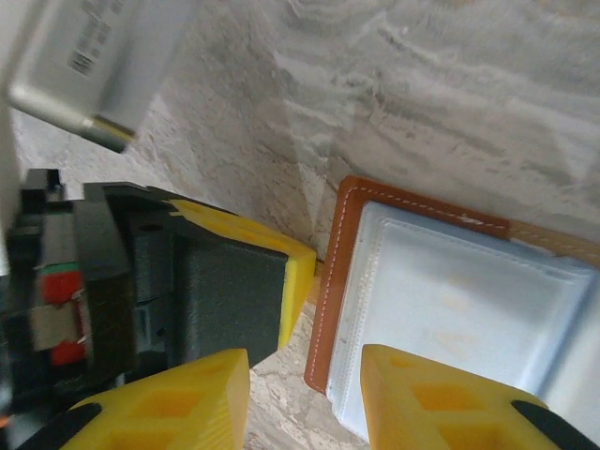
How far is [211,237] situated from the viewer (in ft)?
0.342

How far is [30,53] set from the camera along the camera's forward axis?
6.8 cm

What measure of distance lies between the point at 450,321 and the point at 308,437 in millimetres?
120

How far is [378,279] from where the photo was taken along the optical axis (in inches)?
5.00

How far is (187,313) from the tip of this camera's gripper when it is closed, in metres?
0.037

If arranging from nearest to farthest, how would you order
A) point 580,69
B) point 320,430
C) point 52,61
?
point 52,61
point 580,69
point 320,430

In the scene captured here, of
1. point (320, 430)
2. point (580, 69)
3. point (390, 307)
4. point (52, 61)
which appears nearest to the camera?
point (52, 61)

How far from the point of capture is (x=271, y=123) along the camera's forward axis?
152 millimetres

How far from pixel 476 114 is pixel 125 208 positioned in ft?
0.366

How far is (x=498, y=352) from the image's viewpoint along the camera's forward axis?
109 millimetres

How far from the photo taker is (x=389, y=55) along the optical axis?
0.390 ft

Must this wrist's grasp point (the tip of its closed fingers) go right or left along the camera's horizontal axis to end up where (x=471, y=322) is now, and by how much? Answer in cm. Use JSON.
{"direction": "right", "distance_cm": 5.1}

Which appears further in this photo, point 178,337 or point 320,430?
point 320,430

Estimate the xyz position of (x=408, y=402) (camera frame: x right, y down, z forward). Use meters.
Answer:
(0.019, 0.031, 0.064)

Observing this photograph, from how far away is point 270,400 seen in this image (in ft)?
0.661

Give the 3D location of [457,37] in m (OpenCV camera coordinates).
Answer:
(0.046, -0.055, 0.107)

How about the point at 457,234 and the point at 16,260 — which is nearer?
the point at 16,260

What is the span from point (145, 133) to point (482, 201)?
0.563 ft

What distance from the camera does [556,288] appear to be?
9.7 cm

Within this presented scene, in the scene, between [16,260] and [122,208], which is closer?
[16,260]

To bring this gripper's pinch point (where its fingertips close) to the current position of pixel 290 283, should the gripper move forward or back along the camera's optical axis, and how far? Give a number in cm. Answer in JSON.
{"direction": "forward", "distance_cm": 2.9}

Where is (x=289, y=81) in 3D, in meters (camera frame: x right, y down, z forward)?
(-0.005, -0.056, 0.142)

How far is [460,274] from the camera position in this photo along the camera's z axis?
0.110 meters

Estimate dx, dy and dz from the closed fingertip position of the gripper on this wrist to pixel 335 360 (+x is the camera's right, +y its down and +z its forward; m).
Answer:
(0.013, 0.022, 0.061)

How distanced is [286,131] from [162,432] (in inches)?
4.59

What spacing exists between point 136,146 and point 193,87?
61 mm

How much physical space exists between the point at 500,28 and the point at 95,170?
23.8 centimetres
